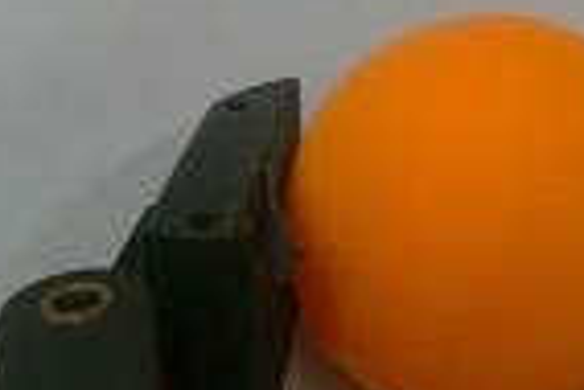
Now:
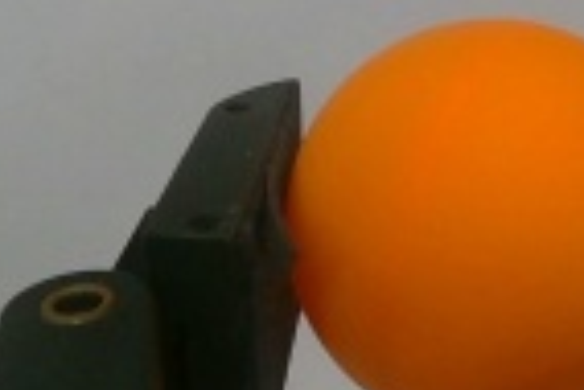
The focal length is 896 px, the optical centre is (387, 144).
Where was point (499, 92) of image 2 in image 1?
moved
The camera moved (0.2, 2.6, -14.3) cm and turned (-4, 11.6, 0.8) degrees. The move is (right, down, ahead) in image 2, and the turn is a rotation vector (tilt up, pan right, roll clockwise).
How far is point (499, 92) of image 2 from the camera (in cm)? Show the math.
Match in image 1: it moved, so can't triangulate
Depth ≈ 8.6 cm
